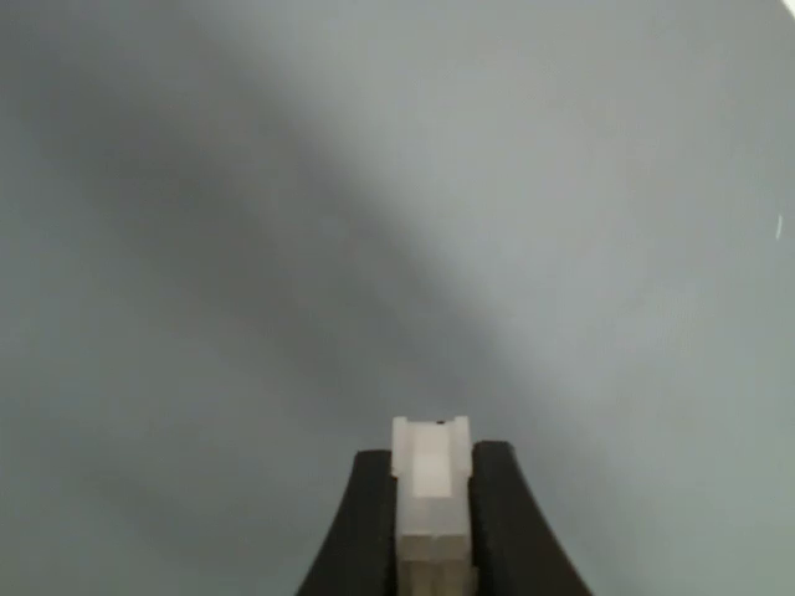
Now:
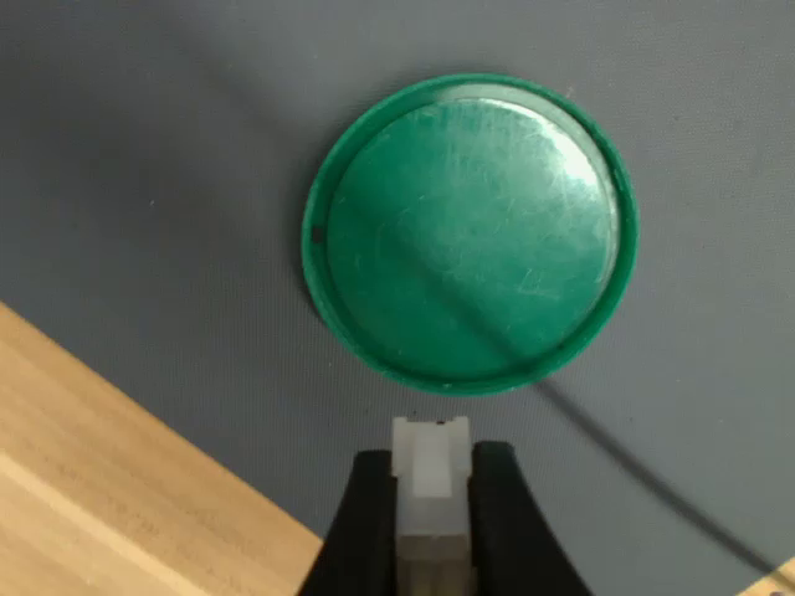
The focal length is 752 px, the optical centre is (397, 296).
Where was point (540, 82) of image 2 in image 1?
out of view
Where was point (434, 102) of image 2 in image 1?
out of view
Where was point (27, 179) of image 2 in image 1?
out of view
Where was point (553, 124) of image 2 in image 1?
out of view
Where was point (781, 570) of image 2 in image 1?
out of view
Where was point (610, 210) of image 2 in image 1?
out of view
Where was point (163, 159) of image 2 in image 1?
out of view
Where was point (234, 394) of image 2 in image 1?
out of view
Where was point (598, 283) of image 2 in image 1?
out of view
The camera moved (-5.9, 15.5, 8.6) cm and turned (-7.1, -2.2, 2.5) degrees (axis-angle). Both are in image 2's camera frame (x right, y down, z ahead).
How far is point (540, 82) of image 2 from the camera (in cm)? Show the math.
Match in image 1: out of view, so can't triangulate
Depth by eye ≈ 18.6 cm
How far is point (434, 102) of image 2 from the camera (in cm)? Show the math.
Match in image 1: out of view, so can't triangulate
Depth by eye ≈ 18.4 cm
